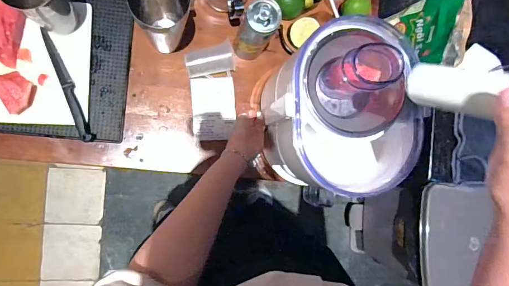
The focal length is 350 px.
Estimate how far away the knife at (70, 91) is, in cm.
59.0
